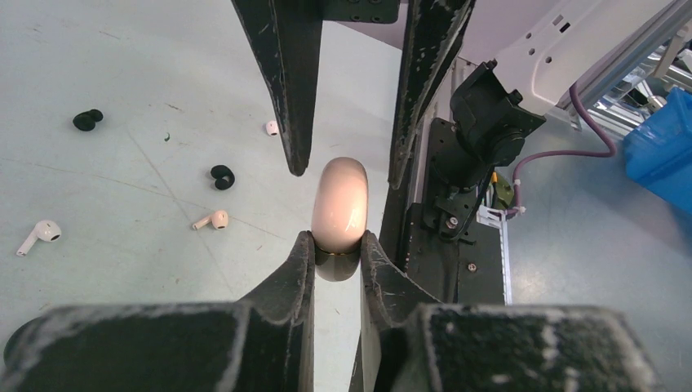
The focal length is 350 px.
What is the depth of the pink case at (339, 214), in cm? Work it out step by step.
Actual span ~ 5.2 cm
Opposite edges: (330, 281), (348, 157)
Apparent span = sqrt((348 - 330)**2 + (281 - 157)**2) = 125 px
Depth = focal length * actual span / apparent span = 350 * 5.2 / 125 = 14.6 cm
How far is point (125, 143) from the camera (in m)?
0.354
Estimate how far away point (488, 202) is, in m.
0.460
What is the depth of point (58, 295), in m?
0.266
